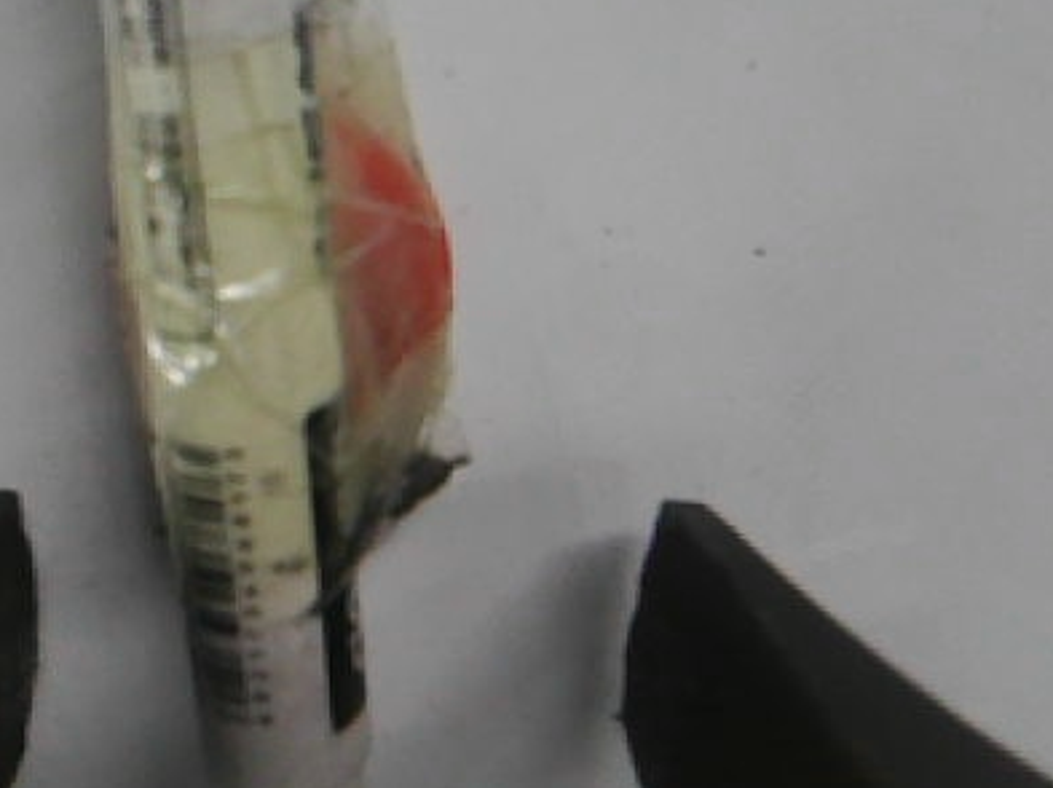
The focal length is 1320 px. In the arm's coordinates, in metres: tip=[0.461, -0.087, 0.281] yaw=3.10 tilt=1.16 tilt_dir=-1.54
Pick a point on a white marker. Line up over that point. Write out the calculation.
White marker: at (218, 242)
Going straight down, the gripper lands at: (334, 589)
Error right in the picture ≈ -0.004 m
Error up in the picture ≈ 0.008 m
Picture right, in the arm's axes = (cos(yaw), sin(yaw)) = (cos(3.10), sin(3.10)) = (-0.999, 0.042)
Picture up, in the arm's axes = (-sin(yaw), cos(yaw)) = (-0.042, -0.999)
Move = error right × picture right + error up × picture up = -0.004 × (-0.999, 0.042) + 0.008 × (-0.042, -0.999) = (0.004, -0.008) m
Goal = tip + move = (0.461, -0.087) + (0.004, -0.008) = (0.465, -0.095) m
Distance to move = √(0.004² + (-0.008)²) = 0.009 m
Lined up to begin with (within 0.02 m)? 0.009 < 0.02, so yes
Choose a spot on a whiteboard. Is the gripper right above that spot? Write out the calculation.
Whiteboard: at (874, 162)
Going straight down, the gripper lands at: (334, 589)
Error right in the picture ≈ 0.054 m
Error up in the picture ≈ 0.033 m
Picture right, in the arm's axes = (cos(yaw), sin(yaw)) = (cos(3.10), sin(3.10)) = (-0.999, 0.042)
Picture up, in the arm's axes = (-sin(yaw), cos(yaw)) = (-0.042, -0.999)
Move = error right × picture right + error up × picture up = 0.054 × (-0.999, 0.042) + 0.033 × (-0.042, -0.999) = (-0.055, -0.031) m
Goal = tip + move = (0.461, -0.087) + (-0.055, -0.031) = (0.406, -0.118) m
Distance to move = √((-0.055)² + (-0.031)²) = 0.063 m
Lined up (within 0.02 m)? 0.063 ≥ 0.02, so no
